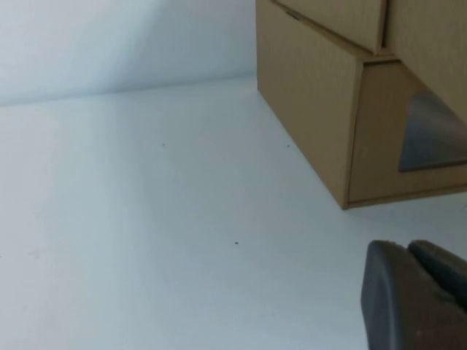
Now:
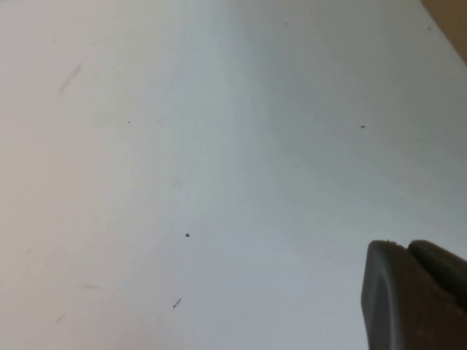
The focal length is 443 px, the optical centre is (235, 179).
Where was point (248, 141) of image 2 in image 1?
[131, 271]
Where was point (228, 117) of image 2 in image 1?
[111, 246]
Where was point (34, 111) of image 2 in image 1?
out of view
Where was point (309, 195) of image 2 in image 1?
[191, 322]
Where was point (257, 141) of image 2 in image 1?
[140, 270]
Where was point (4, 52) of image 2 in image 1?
out of view
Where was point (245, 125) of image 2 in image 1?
[128, 253]
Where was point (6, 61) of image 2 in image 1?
out of view
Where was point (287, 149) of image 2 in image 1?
[170, 275]
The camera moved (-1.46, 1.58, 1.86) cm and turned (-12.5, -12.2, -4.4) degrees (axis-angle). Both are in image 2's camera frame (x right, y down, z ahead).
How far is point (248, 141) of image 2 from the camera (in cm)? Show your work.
Same point in image 1: (131, 271)
Lens distortion: small
With the camera's turn undone = (131, 271) rotated by (12.5, 12.2, 4.4) degrees = (226, 167)
Shift in y = 167 − 141 = 26 px
Pixels from centre = 167 − 179 = -12 px
Depth = (focal length × move down − pixels from centre × move ahead) ÷ shift = (443 × 1.58 − (-12) × 1.86) ÷ 26 = (699.94 − (-22.32)) ÷ 26 = 722.26 ÷ 26 = 27.8 cm
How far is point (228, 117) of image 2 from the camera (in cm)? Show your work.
Same point in image 1: (111, 246)
Lens distortion: small
With the camera's turn undone = (111, 246) rotated by (12.5, 12.2, 4.4) degrees = (208, 142)
Shift in y = 142 − 117 = 25 px
Pixels from centre = 142 − 179 = -37 px
Depth = (focal length × move down − pixels from centre × move ahead) ÷ shift = (443 × 1.58 − (-37) × 1.86) ÷ 25 = (699.94 − (-68.82)) ÷ 25 = 768.76 ÷ 25 = 30.8 cm
